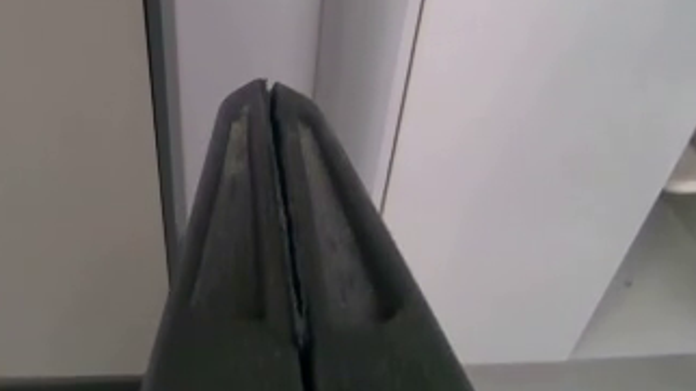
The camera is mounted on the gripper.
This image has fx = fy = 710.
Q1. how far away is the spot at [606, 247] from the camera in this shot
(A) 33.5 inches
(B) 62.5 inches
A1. A

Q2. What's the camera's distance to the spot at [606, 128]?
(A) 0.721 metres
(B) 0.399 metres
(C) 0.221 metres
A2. A

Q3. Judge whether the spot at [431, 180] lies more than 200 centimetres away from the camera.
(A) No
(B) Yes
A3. A

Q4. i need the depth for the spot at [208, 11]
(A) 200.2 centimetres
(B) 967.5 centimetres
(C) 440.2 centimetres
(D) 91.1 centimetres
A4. D

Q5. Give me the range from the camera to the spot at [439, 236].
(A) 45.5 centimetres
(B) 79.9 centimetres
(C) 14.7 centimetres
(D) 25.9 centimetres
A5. B

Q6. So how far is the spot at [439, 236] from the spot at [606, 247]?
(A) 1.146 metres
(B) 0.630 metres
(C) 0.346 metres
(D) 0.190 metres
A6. D

